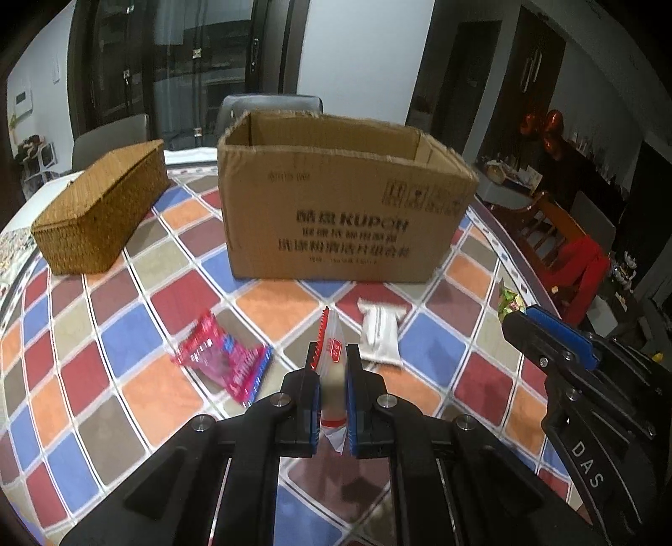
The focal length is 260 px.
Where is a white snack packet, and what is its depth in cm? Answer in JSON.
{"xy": [379, 344], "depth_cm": 22.0}
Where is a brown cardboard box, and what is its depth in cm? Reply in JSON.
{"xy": [323, 196], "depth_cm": 20.1}
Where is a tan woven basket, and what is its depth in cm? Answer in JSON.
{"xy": [124, 179], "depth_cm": 25.3}
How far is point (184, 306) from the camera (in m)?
0.239
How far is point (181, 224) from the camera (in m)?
0.326
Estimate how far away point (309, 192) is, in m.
0.197
